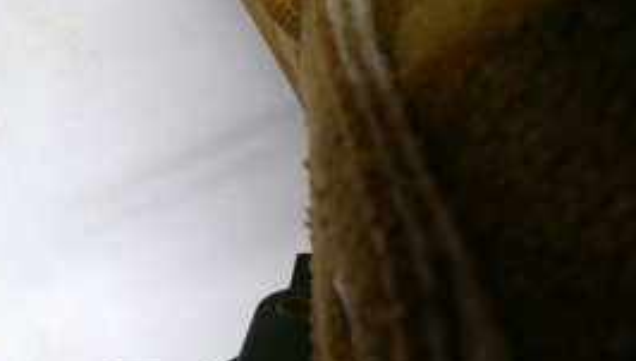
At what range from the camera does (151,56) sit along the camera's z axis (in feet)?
0.557

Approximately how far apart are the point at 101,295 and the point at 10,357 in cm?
4.6

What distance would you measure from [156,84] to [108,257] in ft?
0.208

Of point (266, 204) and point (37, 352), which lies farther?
point (37, 352)

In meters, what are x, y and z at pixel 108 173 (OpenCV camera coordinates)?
(-0.069, -0.002, 0.180)

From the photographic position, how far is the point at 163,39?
16.8cm

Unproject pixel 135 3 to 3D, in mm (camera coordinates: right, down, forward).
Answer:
(-56, -54, 166)

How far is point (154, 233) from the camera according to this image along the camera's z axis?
18.4 cm

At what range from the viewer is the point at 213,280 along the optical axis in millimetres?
187

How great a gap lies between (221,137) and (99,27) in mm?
49

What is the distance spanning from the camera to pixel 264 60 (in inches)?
6.60

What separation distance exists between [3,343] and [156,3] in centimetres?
13.7

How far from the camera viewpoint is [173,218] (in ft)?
0.597

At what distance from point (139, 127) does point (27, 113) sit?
0.036 meters

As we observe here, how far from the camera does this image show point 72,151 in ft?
0.588

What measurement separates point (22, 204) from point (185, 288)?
61mm

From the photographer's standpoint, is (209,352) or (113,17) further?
(209,352)

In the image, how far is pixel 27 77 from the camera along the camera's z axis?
0.174 metres

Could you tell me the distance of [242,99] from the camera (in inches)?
6.73

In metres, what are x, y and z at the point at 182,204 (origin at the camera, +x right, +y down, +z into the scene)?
(-0.045, 0.008, 0.181)
